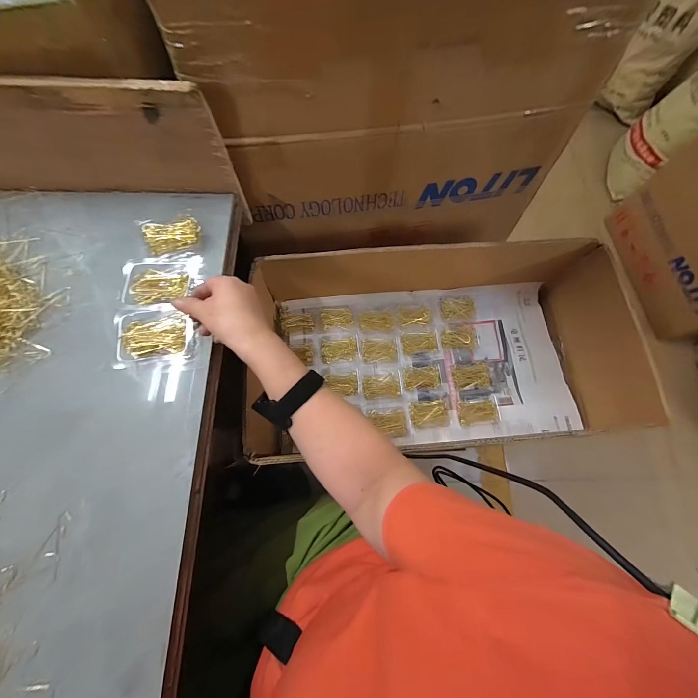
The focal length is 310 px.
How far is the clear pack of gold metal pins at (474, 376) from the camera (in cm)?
61.0
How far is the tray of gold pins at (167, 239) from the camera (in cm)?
41.7
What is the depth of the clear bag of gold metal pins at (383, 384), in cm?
61.4
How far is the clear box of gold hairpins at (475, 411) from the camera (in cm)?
58.9
